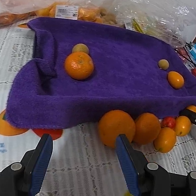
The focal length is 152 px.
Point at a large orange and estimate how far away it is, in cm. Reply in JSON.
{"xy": [116, 127], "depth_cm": 15.0}
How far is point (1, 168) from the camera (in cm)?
12.6
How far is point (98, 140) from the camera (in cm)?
17.6
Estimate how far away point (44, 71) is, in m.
0.194
